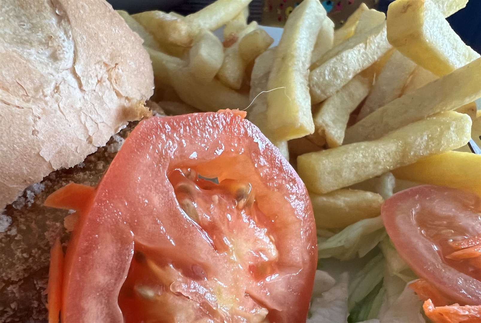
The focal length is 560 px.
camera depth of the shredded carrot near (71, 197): 150 millimeters
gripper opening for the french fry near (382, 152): 12 millimeters
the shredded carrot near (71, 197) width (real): 7 millimeters
